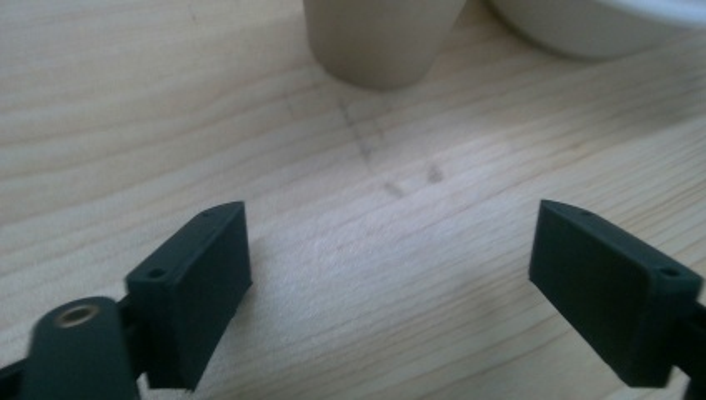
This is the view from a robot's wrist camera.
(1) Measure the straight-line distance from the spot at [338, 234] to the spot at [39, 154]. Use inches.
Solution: 4.1
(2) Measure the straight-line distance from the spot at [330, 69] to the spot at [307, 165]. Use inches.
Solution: 1.6
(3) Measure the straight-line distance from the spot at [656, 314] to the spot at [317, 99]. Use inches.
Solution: 4.7
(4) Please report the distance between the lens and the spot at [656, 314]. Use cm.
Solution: 6.3
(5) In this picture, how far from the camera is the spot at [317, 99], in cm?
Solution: 14.1
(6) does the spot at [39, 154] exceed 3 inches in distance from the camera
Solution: Yes.
